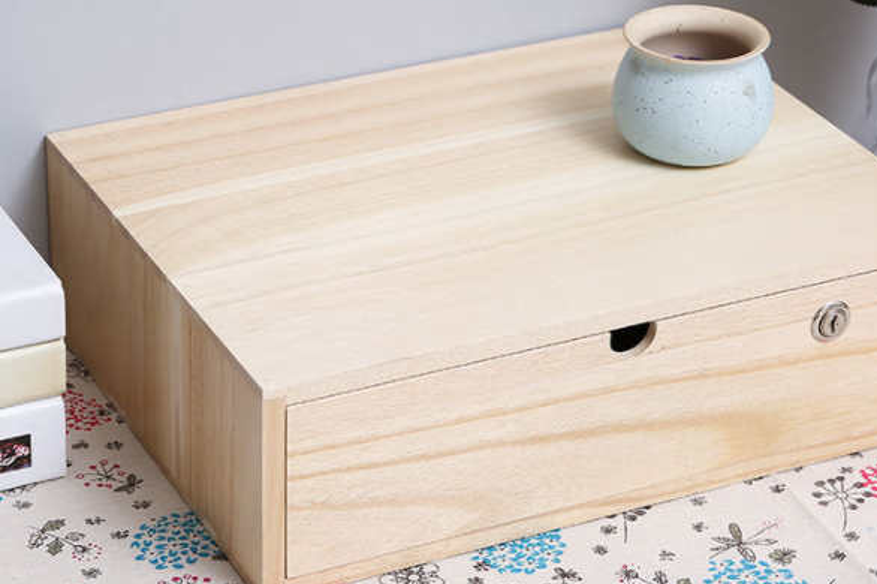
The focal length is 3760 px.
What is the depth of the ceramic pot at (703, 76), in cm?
187.2
